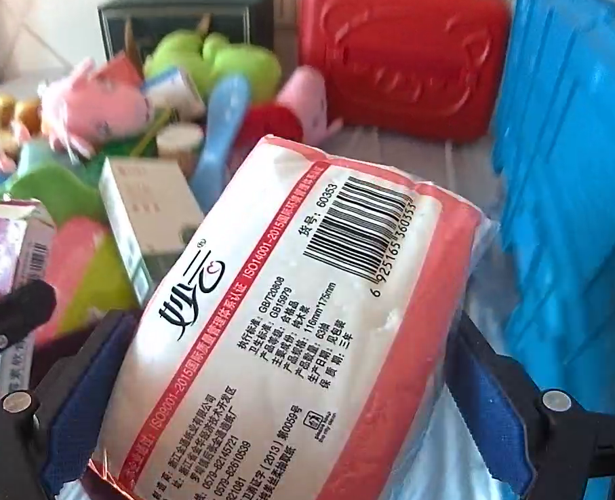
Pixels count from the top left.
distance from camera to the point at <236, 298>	10 centimetres
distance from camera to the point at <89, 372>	8 centimetres
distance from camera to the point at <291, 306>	10 centimetres
